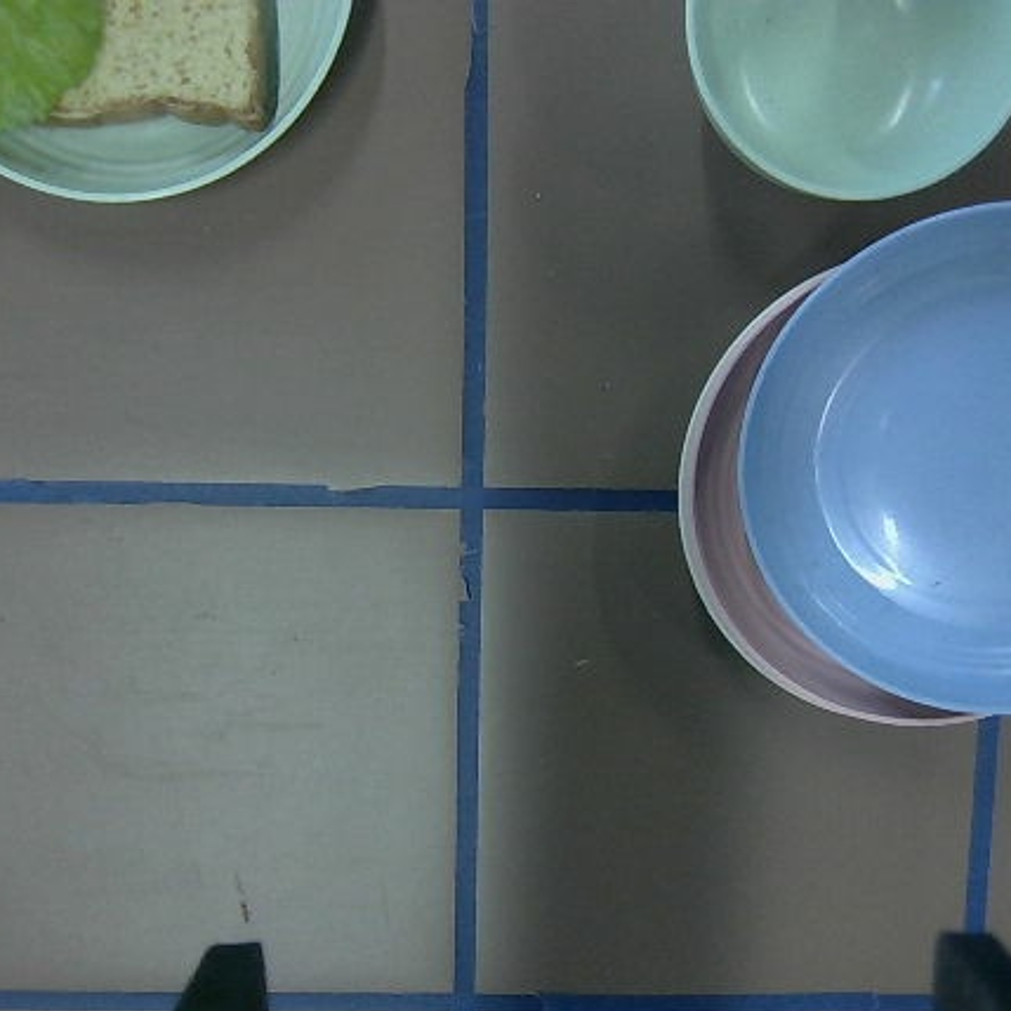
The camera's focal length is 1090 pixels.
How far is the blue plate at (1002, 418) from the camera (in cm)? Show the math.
Actual size ≈ 19.5 cm
Edges: (998, 203), (998, 712)
Size in the image = 712 − 203 = 509 px
Depth = focal length × actual size ÷ size in the image = 1090 × 19.5 ÷ 509 = 41.8 cm
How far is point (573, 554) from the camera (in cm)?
49.6
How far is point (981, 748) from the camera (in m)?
0.51
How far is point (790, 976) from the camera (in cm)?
52.4
